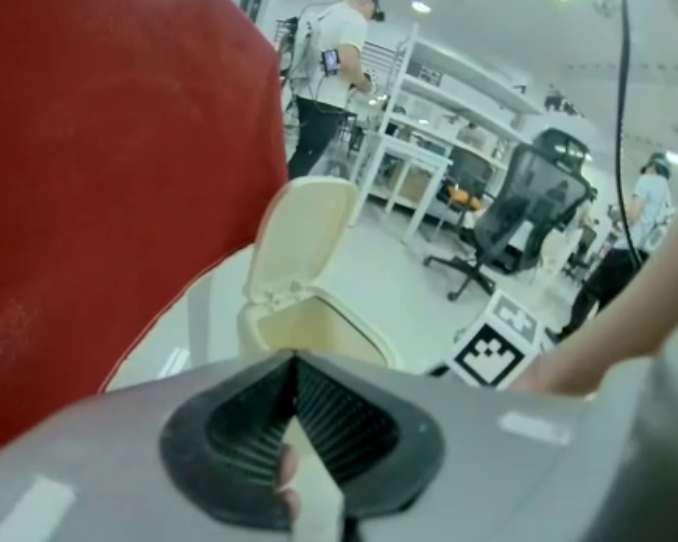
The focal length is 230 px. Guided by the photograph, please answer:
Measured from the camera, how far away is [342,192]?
34.4cm

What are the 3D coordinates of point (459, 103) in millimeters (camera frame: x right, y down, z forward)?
(1397, -1741, 2110)

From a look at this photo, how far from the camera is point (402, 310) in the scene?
4.144 feet

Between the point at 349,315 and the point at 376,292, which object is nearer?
the point at 349,315

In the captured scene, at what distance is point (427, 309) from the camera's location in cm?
136.7

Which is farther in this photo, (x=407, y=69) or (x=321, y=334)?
(x=407, y=69)

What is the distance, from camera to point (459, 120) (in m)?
2.43

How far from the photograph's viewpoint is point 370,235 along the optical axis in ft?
6.27

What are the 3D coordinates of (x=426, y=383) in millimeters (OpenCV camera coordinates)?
(33, 42, 85)

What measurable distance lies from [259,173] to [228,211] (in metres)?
0.07

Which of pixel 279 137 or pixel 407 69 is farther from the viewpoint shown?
pixel 407 69

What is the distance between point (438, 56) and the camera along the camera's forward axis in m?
1.88

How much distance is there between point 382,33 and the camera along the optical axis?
5.02 metres

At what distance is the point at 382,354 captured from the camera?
1.421 ft

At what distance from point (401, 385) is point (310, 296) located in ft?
1.33

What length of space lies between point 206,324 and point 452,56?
3.04 metres

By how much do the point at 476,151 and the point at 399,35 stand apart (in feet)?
20.49
